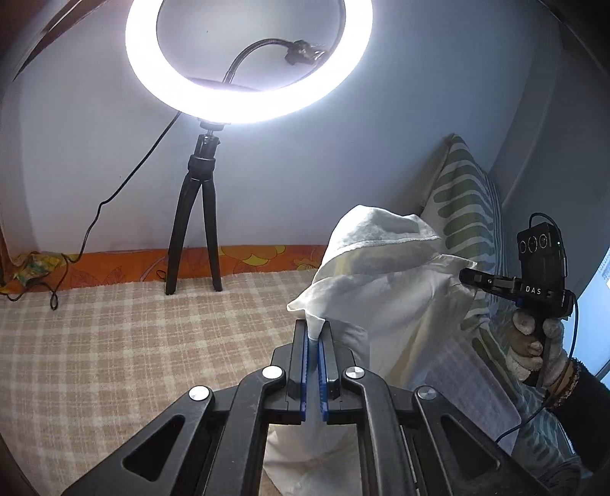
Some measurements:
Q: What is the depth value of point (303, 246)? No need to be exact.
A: 50 centimeters
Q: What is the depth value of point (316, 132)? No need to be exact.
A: 33 centimeters
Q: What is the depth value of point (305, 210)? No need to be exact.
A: 44 centimeters
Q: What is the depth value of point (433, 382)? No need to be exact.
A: 32 centimeters
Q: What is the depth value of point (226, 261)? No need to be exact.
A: 37 centimeters
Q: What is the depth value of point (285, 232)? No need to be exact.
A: 45 centimeters
